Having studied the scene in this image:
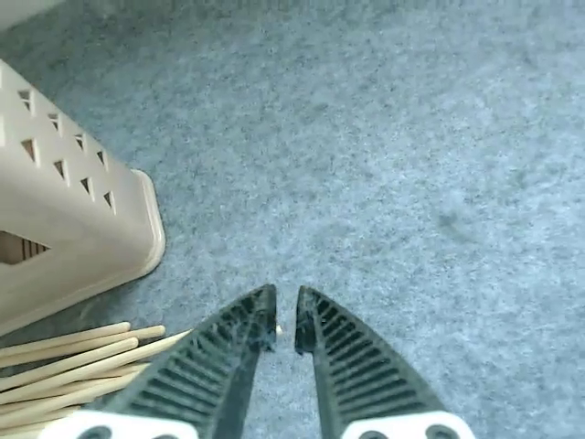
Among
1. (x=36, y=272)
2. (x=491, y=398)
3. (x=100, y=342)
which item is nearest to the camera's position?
(x=491, y=398)

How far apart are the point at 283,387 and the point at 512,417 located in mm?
100

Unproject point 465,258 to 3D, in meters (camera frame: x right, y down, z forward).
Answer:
(0.079, 0.019, 0.201)

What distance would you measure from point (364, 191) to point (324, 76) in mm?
87

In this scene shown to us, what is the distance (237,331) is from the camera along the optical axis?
0.349 ft

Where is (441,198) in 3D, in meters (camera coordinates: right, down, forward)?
(0.073, -0.011, 0.216)

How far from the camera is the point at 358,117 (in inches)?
9.71

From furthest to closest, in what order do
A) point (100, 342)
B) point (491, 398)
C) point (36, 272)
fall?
point (100, 342), point (36, 272), point (491, 398)

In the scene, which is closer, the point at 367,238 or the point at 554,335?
the point at 554,335

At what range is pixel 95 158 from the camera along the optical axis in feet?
0.69

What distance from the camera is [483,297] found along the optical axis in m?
0.19

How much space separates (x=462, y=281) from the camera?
0.645 ft

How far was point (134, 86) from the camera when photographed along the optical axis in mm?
297

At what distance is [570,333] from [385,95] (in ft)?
0.52

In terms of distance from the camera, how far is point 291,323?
0.21 metres

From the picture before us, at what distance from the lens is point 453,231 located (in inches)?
8.18

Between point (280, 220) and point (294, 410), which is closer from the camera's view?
point (294, 410)

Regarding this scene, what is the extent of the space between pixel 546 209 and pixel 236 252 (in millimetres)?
160

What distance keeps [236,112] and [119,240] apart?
111 millimetres

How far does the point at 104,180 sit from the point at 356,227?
0.433ft

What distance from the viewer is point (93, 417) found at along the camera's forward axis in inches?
2.86

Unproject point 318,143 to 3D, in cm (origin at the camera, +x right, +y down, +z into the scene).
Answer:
(0.9, -4.6, 24.6)

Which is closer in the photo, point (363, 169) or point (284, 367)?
point (284, 367)
